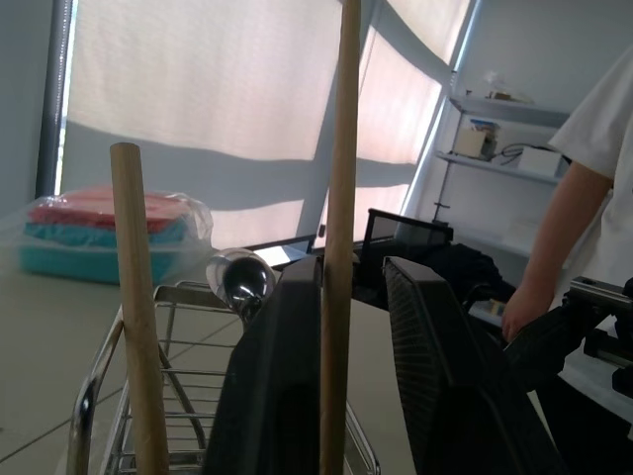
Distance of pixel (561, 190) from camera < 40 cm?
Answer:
no
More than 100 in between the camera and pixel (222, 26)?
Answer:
no
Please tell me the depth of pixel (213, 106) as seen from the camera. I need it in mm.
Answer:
approximately 1139 mm
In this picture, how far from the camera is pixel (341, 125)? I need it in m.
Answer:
approximately 0.097 m
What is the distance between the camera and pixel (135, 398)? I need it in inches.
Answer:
approximately 4.2 in
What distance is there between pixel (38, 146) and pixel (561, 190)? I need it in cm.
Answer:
approximately 104.5 cm
